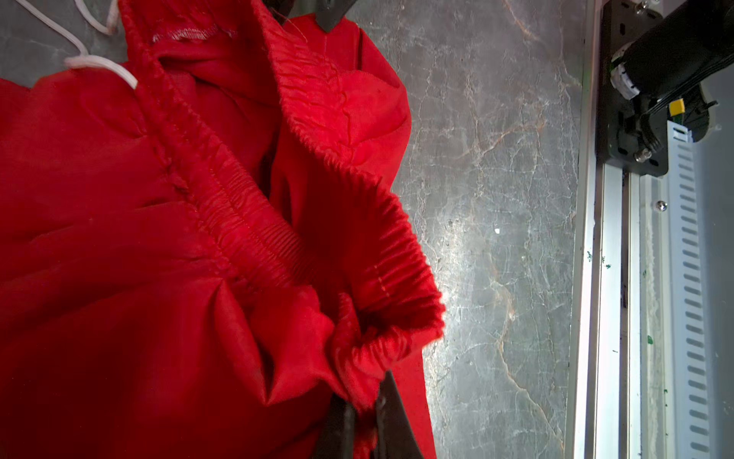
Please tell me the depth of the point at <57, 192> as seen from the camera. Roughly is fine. About 0.14 meters from the camera.
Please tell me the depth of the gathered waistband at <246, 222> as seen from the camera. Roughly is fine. About 0.15 meters from the camera.
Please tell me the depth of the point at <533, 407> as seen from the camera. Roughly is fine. About 0.20 meters from the camera.
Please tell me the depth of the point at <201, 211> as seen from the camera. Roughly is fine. About 0.15 meters from the camera.
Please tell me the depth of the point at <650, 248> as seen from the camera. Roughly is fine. About 0.25 meters from the camera.
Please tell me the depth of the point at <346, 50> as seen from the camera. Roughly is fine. About 0.21 meters from the camera.
